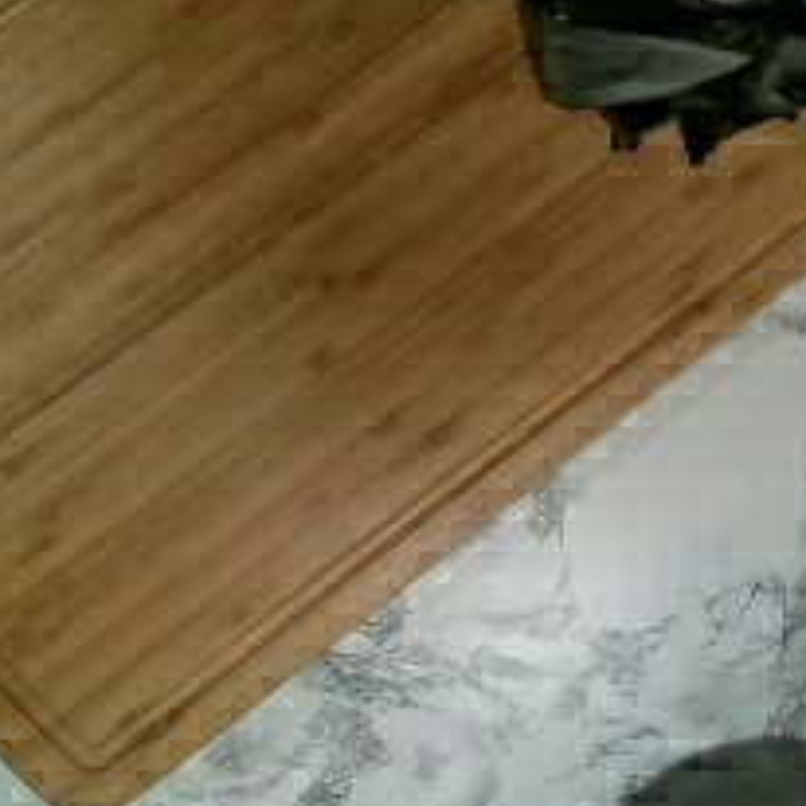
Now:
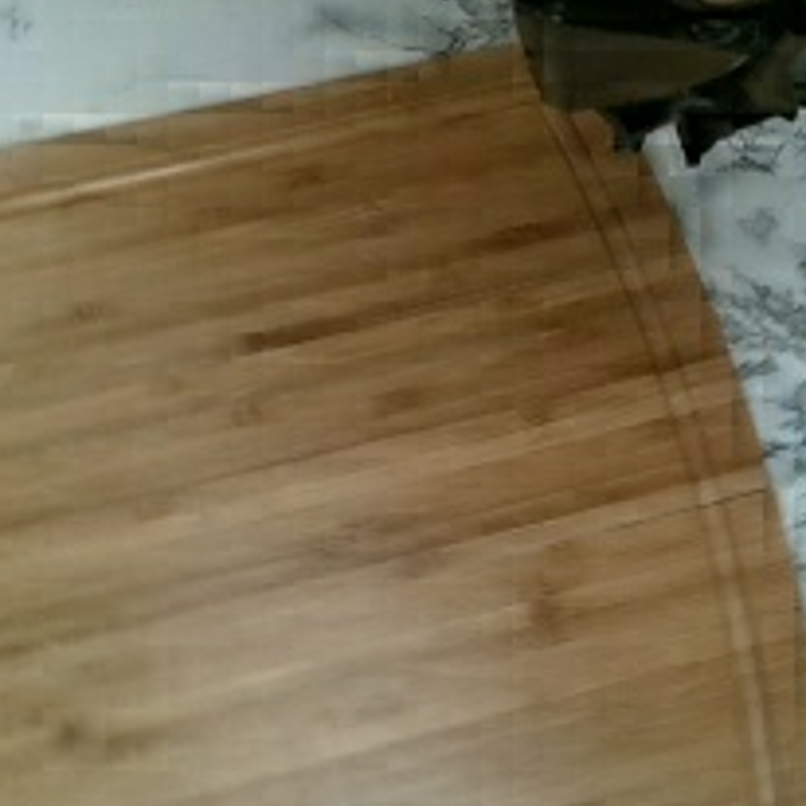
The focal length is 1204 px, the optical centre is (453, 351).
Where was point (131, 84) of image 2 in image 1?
out of view
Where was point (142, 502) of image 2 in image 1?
[297, 117]
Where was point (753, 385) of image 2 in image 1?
out of view
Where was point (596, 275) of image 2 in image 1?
out of view
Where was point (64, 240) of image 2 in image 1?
out of view
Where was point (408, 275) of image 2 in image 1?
out of view
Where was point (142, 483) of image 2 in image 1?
[291, 104]
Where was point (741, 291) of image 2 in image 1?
out of view
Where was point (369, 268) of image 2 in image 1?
out of view
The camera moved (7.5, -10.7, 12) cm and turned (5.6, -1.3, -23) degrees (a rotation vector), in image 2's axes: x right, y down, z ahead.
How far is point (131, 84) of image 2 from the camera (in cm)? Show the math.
Same point in image 1: out of view, so can't triangulate
Estimated depth ~ 42.1 cm
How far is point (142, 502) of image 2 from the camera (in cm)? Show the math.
Same point in image 1: (297, 117)
Lens distortion: small
Corrected for the turn = (297, 117) rotated by (-5.6, 1.3, 23) degrees = (405, 199)
Shift in y = 199 - 502 = -303 px
Pixels from centre = 199 - 351 = -152 px
Depth = (focal length * move down - pixels from centre * move ahead) / shift = (1204 * (-10.7) - (-152) * 12) / (-303) = (-12882.8 - (-1824)) / (-303) = -11058.8 / (-303) = 36.5 cm
